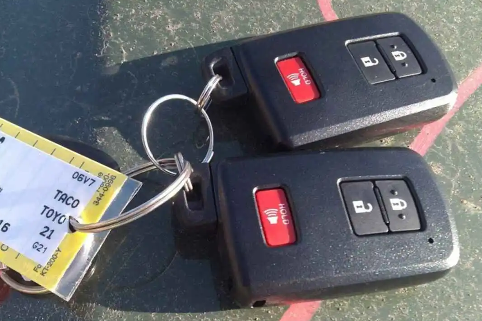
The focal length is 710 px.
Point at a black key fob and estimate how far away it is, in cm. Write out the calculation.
Location: (321, 223)
Opposite edges: (175, 220), (454, 225)
Span in the image = sqrt((454 - 175)**2 + (225 - 220)**2) = 279 px
Real span ~ 7.6 cm
Depth = focal length * real span / span in the image = 710 * 7.6 / 279 = 19.3 cm
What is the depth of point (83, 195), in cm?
20.0
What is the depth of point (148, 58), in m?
0.230
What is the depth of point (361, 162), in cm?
20.3
